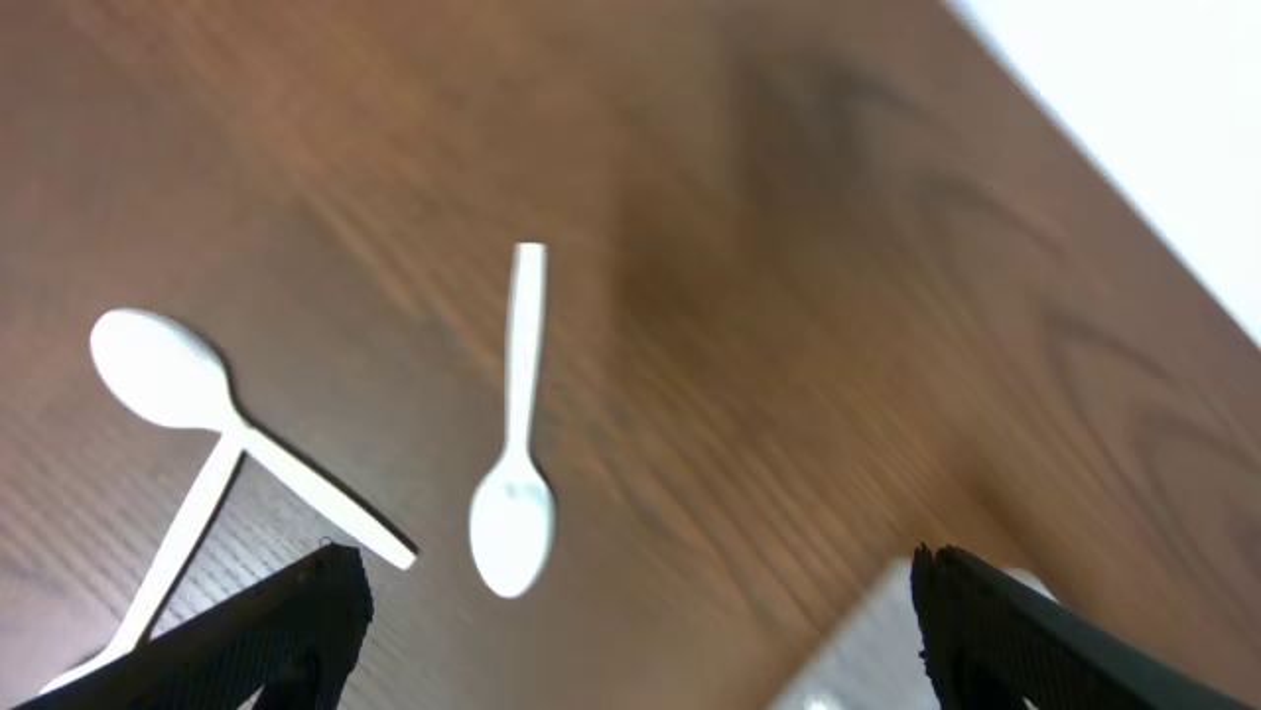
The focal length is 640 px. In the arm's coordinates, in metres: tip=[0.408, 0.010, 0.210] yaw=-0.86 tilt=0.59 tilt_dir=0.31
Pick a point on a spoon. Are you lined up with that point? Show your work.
Spoon: at (509, 511)
Where the gripper would land: (517, 459)
Error right in the image ~ -0.004 m
Error up in the image ~ -0.024 m
Image right, in the arm's axes = (cos(yaw), sin(yaw)) = (cos(-0.86), sin(-0.86)) = (0.652, -0.758)
Image up, in the arm's axes = (-sin(yaw), cos(yaw)) = (0.758, 0.652)
Move = error right * image right + error up * image up = -0.004 * (0.652, -0.758) + (-0.024) * (0.758, 0.652) = (-0.021, -0.013) m
Goal = tip + move = (0.408, 0.010) + (-0.021, -0.013) = (0.387, -0.003) m
Length of the move = sqrt((-0.021)**2 + (-0.013)**2) = 0.025 m
Lined up (within 0.02 m)? 0.025 >= 0.02, so no
